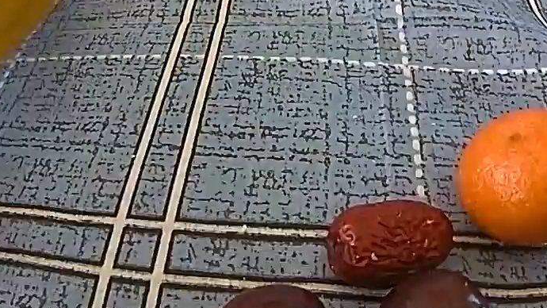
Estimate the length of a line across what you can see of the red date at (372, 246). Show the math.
Actual size: about 3.2 cm
Edges: (327, 253), (454, 234)
Size in the image = sqrt((454 - 327)^2 + (253 - 234)^2) = 128 px
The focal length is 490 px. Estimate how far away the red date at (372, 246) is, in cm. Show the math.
Depth = focal length * actual size / size in the image = 490 * 3.2 / 128 = 12.2 cm
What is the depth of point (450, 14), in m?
0.173
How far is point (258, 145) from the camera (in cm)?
14.8
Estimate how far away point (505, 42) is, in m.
0.168
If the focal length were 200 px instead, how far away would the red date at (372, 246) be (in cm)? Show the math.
Depth = focal length * actual size / size in the image = 200 * 3.2 / 128 = 5.0 cm
